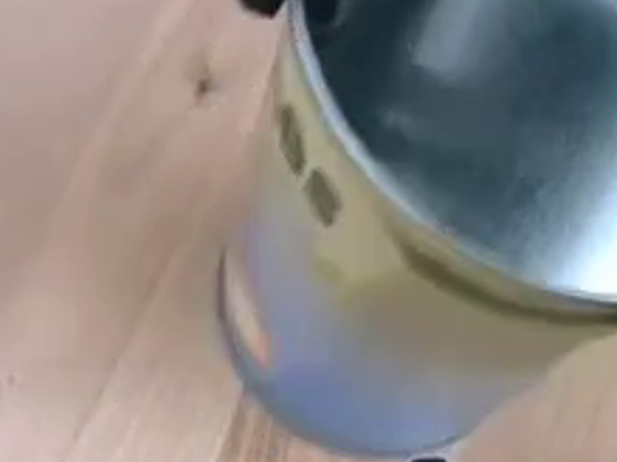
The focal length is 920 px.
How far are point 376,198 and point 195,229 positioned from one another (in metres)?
0.102

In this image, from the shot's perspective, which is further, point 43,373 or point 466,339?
point 43,373

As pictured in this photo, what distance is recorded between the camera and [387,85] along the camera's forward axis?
0.101 meters

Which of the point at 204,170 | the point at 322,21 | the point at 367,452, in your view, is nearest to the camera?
the point at 322,21

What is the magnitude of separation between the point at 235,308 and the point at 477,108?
83mm

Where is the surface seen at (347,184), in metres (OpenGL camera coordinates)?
(0.004, 0.005, -0.098)

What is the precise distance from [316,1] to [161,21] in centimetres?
11.8

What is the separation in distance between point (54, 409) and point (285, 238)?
0.076 m

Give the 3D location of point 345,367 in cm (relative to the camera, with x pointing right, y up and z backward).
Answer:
(0.6, -2.0, -13.4)

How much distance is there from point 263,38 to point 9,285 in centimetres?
7.8

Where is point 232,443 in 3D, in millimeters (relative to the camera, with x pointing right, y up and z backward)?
(-14, -41, -177)

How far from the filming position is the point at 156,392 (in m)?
0.178

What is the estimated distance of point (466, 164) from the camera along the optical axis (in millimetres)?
99

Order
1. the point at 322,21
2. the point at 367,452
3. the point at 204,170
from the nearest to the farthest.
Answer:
the point at 322,21, the point at 367,452, the point at 204,170

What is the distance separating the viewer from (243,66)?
211 mm

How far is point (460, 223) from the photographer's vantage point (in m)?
0.096

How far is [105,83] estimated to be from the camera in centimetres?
20.2

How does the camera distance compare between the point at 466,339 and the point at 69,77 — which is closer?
the point at 466,339

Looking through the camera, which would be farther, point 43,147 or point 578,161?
point 43,147

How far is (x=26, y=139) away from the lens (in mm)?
194

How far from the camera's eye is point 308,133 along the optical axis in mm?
99

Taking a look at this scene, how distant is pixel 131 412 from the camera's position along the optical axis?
0.176 metres

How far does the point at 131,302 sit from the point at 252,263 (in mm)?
50
